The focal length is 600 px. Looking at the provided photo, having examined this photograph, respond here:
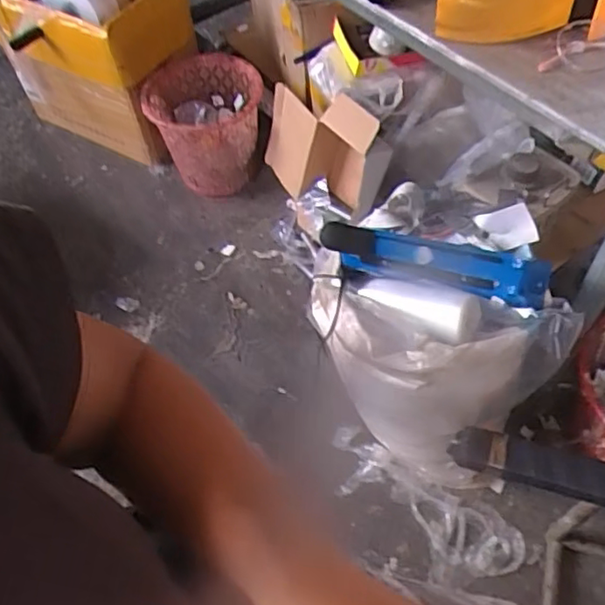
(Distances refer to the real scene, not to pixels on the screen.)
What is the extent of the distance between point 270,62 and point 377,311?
1007 mm

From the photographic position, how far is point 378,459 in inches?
44.16

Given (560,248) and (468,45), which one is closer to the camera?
(468,45)

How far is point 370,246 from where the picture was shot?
80.7 centimetres

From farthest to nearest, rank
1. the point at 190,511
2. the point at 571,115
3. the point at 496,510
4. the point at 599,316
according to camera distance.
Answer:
the point at 496,510
the point at 599,316
the point at 571,115
the point at 190,511

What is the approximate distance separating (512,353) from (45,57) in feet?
4.212

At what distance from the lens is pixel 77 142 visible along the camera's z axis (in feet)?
5.518

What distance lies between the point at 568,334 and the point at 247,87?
0.967m

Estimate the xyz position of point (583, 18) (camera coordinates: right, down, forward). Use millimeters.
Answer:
(243, -245, 522)

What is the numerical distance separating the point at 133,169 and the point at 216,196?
25.0cm

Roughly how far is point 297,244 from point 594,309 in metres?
0.680

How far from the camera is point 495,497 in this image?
1090 millimetres

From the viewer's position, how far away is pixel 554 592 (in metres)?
0.977

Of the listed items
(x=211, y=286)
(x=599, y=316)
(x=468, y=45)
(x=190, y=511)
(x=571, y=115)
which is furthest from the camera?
(x=211, y=286)

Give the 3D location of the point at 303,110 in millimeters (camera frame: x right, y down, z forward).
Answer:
(3, -394, 1241)

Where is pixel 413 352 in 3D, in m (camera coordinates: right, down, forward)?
(0.147, 0.066, 0.798)

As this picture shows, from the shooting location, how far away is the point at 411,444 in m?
1.039

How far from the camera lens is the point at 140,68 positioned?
1513mm

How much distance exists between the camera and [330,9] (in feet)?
3.851

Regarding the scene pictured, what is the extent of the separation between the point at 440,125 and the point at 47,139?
1.116 metres

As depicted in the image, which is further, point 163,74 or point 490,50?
point 163,74

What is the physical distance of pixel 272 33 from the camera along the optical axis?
1505 millimetres

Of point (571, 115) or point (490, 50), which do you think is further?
point (490, 50)
